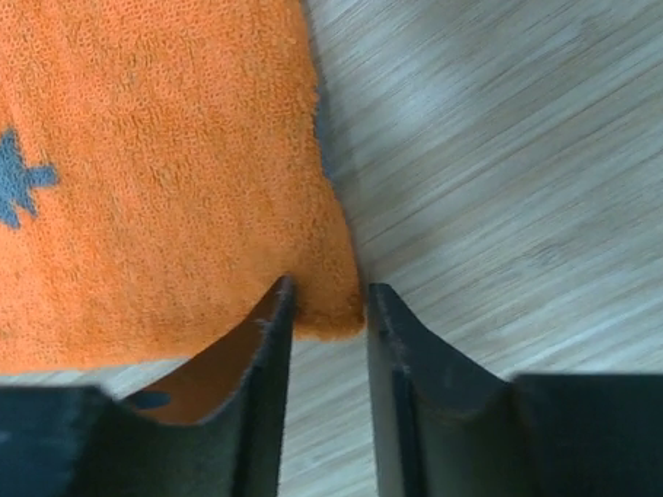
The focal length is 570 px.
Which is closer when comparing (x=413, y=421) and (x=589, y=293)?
(x=413, y=421)

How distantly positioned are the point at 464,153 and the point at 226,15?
65mm

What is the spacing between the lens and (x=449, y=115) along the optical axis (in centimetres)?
13.4

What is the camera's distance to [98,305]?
0.16m

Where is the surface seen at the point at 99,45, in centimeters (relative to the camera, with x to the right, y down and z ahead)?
(-5.6, -4.9, 13.8)

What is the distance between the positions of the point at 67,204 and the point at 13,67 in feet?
0.12

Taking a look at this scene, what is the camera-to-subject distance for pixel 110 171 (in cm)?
14.8

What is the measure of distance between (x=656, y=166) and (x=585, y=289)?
0.03m

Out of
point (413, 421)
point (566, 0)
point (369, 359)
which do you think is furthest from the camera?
point (369, 359)

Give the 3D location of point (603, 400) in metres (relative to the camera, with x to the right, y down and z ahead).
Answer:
(0.016, 0.009, 0.034)

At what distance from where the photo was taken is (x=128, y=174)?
148mm

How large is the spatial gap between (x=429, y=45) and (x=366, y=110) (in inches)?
0.82

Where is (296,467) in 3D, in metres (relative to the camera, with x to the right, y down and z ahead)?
(-0.011, 0.067, 0.177)

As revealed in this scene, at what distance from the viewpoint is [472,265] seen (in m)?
0.14

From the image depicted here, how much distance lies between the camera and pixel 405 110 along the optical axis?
13.6 centimetres

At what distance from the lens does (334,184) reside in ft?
0.48

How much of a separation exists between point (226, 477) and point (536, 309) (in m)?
0.10

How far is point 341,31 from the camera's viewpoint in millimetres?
134

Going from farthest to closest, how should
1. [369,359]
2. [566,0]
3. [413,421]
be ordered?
[369,359] > [566,0] > [413,421]

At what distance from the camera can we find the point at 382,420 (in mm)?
108

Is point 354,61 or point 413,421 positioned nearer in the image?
point 413,421
